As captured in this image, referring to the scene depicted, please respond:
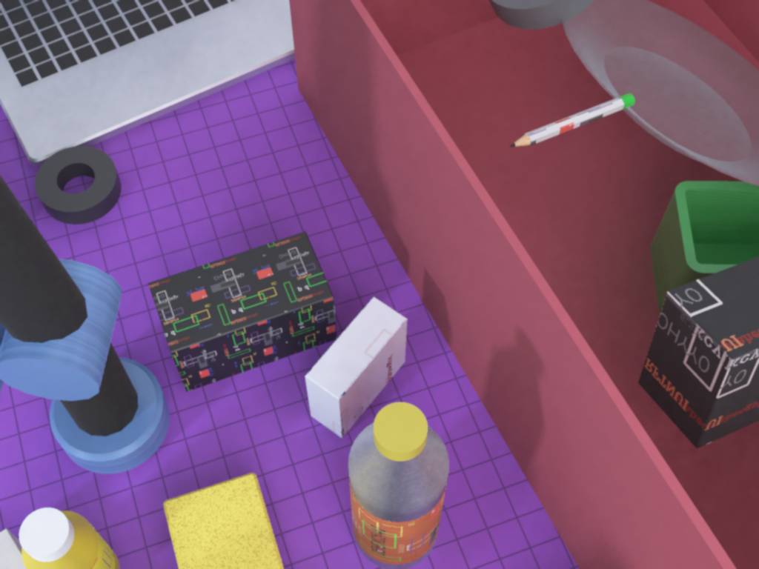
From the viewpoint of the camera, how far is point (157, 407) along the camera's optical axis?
2.421ft

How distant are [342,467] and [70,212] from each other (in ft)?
1.026

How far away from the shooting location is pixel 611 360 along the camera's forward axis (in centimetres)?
79.1

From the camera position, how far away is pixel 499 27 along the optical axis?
963 mm

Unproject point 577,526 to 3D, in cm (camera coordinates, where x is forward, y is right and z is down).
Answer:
(68.2, 13.2, 16.2)

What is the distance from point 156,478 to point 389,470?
0.794ft

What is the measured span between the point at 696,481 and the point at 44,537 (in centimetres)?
45.2

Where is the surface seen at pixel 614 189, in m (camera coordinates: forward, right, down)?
(0.871, 0.201, -0.082)

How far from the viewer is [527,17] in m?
0.781

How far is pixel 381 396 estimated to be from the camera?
0.780 m

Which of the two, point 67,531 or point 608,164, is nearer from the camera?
point 67,531

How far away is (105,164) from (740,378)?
0.537m

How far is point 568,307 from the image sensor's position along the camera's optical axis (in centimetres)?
81.4

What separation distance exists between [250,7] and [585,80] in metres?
0.320

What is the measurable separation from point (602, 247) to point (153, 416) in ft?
1.263

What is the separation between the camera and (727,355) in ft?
2.004

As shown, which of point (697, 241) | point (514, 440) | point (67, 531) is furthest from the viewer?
point (697, 241)

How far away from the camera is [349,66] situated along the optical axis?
0.748 m

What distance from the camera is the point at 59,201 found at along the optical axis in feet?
2.773

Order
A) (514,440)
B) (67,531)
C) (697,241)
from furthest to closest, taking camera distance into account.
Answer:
1. (697,241)
2. (514,440)
3. (67,531)

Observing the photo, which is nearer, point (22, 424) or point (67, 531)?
point (67, 531)

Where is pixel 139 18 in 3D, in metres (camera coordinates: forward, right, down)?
(0.954, -0.225, -0.249)

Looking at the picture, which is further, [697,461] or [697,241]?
[697,241]
